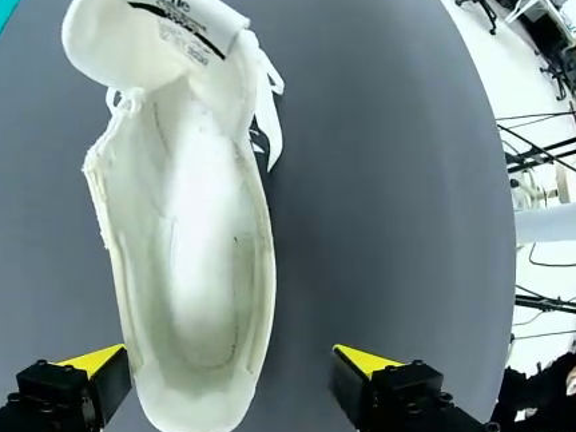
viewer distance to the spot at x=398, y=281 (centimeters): 23
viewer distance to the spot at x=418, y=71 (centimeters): 27
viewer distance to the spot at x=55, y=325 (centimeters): 16
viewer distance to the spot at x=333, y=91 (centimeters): 24
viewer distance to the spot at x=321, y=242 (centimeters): 22
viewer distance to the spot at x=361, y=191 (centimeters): 23
